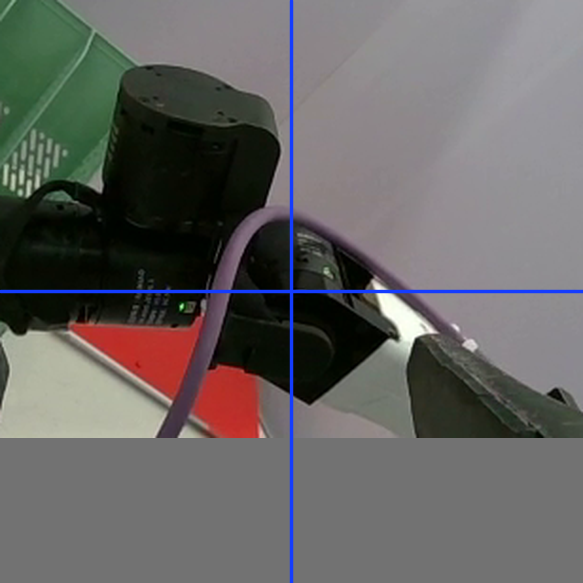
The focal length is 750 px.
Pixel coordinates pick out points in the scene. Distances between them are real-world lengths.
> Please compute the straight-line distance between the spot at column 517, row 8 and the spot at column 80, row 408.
29.9 inches
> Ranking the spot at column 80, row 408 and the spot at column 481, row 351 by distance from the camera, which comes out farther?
the spot at column 481, row 351
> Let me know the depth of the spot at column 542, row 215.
37.4 inches
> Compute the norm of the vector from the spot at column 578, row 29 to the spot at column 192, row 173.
32.3 inches
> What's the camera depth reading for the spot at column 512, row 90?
39.8 inches
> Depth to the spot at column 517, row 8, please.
40.7 inches
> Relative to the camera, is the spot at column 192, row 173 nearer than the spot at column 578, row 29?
yes
